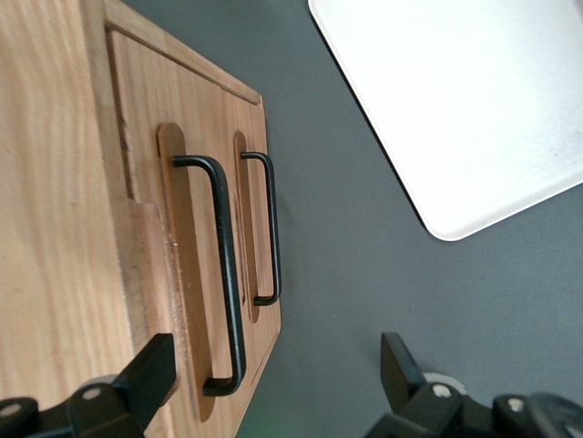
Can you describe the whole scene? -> A light wooden cabinet with two black handles stands on the left against a plain grey surface. A white, flat object with a rounded corner is at the upper right. Black gripper parts reach in from the bottom of the view.
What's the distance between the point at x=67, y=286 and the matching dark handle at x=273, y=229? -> 240 mm
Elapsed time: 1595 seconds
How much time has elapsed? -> The elapsed time is 1595 seconds.
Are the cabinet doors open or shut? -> They look shut.
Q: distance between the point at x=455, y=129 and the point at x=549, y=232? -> 184 mm
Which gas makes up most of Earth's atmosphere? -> Nitrogen
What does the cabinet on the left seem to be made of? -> It seems to be made of light-coloured wood with a visible grain.
